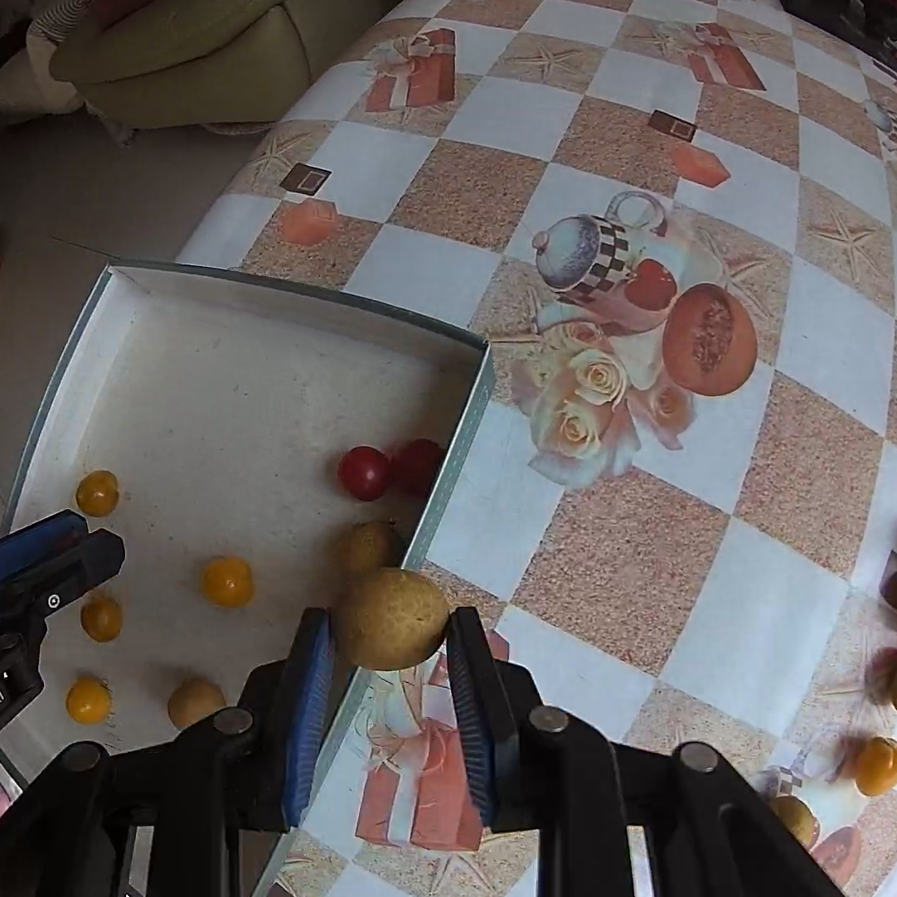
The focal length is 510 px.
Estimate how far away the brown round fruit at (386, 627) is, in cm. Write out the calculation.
Actual size ≈ 2.6 cm
Edge pixels: (374, 670), (403, 568)
Size in the image = √((403 - 374)² + (670 - 568)²) = 106 px
Depth = focal length × actual size / size in the image = 510 × 2.6 / 106 = 12.5 cm
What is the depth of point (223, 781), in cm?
6.1
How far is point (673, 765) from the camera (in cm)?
6.1
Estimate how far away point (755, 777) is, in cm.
13.6
